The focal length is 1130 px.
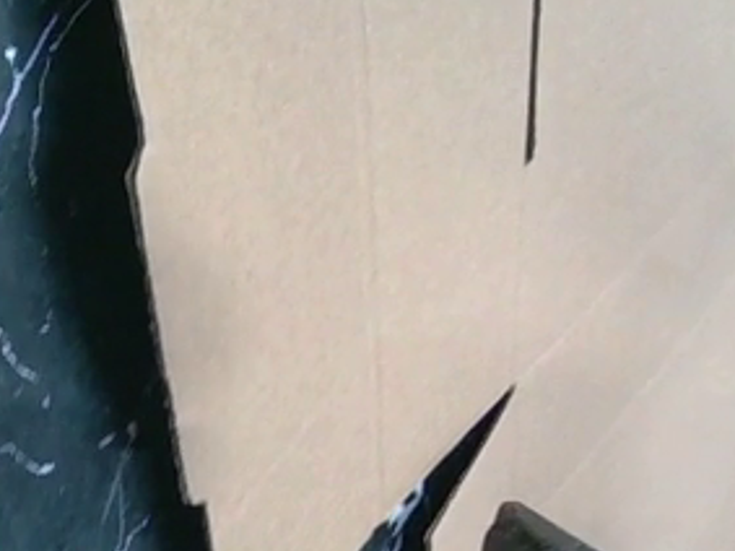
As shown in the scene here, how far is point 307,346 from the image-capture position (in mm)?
197

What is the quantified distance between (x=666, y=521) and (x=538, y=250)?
219 mm

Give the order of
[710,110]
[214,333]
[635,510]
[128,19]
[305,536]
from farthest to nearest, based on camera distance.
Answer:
[635,510], [710,110], [305,536], [214,333], [128,19]

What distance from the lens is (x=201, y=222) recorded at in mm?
162

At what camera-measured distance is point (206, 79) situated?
0.516 ft

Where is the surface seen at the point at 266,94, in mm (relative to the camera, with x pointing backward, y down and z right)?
(-171, -27, -16)

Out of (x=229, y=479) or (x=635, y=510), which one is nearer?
(x=229, y=479)

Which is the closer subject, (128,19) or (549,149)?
(128,19)

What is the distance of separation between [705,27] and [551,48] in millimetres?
97

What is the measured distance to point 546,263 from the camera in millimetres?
285

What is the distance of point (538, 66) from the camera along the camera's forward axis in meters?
0.252

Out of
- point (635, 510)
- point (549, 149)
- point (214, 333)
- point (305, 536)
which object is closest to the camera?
point (214, 333)

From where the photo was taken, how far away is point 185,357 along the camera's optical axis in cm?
16.3

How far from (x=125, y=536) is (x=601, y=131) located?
0.170m

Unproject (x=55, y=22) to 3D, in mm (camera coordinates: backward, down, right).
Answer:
(-141, -32, -39)

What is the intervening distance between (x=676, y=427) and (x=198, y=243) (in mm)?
306

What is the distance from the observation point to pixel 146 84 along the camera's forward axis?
14.6 centimetres

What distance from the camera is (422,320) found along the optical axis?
9.31 inches

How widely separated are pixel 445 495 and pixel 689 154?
0.142m

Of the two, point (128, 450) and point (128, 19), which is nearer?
point (128, 19)

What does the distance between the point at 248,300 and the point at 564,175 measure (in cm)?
12.6

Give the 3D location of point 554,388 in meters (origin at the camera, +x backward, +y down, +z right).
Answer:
(-0.313, 0.031, 0.050)

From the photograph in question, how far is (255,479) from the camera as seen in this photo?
18.9cm
